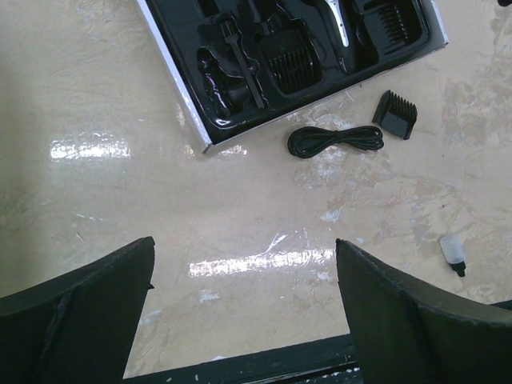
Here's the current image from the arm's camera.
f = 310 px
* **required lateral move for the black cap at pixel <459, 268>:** Right
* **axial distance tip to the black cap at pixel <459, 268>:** 10.5 cm
